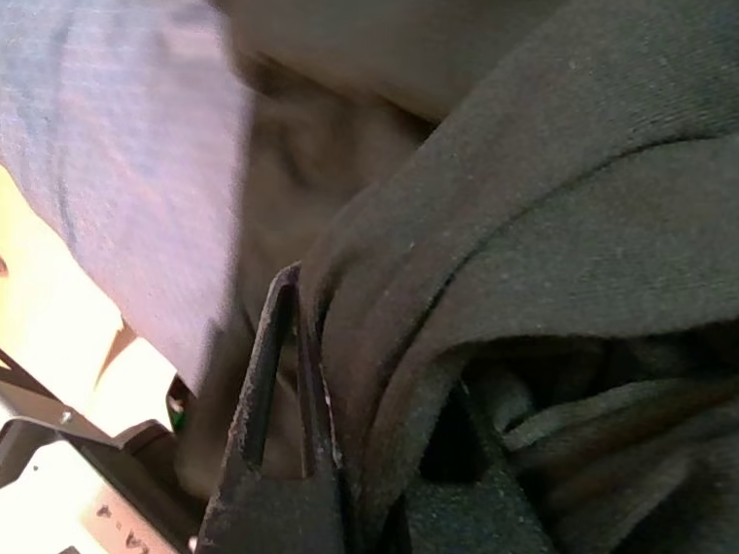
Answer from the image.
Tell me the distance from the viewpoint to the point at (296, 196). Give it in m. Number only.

0.189

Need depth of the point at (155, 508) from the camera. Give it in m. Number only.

0.465

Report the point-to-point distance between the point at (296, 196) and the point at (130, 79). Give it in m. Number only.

0.101

